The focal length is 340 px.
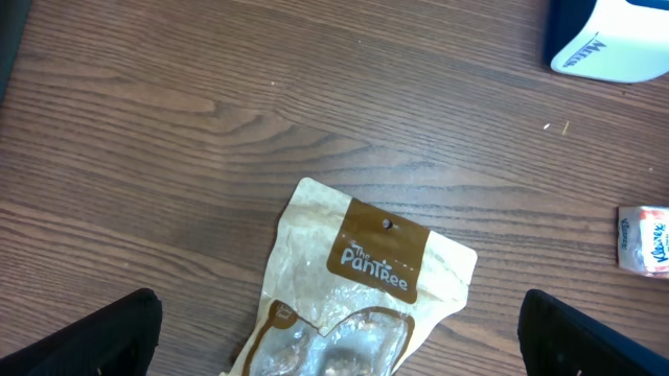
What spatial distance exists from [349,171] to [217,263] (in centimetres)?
13.1

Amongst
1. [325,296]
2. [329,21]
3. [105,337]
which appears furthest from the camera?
[329,21]

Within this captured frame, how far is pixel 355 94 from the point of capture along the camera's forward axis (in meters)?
0.288

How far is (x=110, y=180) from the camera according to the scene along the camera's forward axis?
27.7 centimetres

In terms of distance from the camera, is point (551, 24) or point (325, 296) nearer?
point (325, 296)

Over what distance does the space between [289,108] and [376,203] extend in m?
0.108

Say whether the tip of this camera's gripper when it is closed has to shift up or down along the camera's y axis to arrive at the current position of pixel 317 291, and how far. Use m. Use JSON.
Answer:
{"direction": "down", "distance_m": 0.049}

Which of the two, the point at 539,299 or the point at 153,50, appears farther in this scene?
the point at 153,50

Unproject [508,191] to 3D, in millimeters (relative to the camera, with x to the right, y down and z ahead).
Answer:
(146, 2, 286)

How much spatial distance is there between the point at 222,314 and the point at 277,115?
0.555 feet

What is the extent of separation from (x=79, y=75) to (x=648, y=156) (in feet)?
1.613

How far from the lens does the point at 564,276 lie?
0.282 m

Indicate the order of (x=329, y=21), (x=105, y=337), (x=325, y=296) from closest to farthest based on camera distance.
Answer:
(x=105, y=337) < (x=325, y=296) < (x=329, y=21)

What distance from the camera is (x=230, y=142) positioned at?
282 millimetres

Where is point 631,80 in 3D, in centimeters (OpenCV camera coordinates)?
(24.9, -9.2, 28.3)

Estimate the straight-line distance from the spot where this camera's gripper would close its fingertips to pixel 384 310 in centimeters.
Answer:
17.8

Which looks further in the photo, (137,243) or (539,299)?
(137,243)

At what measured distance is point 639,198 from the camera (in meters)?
0.289

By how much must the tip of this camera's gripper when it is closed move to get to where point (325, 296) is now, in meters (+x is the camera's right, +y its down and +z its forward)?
(-0.007, 0.051, 0.176)

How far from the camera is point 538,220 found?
0.935ft

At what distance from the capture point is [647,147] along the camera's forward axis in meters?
0.292

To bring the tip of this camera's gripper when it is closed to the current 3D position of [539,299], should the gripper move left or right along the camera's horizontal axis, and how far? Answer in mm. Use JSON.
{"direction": "right", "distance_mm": 51}

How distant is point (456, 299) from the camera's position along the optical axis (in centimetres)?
27.4

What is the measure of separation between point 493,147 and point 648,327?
0.646ft

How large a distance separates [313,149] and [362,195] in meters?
0.056

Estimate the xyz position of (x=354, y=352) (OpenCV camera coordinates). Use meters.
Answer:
(0.014, 0.124, 0.257)

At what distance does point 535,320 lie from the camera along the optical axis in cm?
8.1
